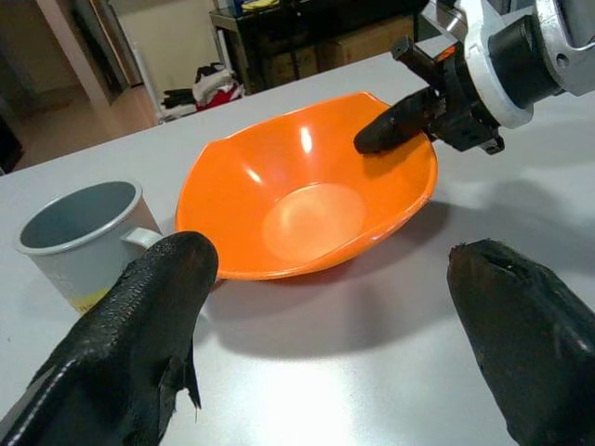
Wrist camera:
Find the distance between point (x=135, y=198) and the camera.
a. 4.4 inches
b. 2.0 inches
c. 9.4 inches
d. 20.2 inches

c

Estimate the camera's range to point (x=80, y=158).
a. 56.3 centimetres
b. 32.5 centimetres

a

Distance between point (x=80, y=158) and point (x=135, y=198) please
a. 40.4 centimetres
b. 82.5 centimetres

a

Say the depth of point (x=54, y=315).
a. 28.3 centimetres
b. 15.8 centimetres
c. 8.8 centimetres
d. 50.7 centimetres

a

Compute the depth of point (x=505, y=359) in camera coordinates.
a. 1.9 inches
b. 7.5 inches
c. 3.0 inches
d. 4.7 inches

c

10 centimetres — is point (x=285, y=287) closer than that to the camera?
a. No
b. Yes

a

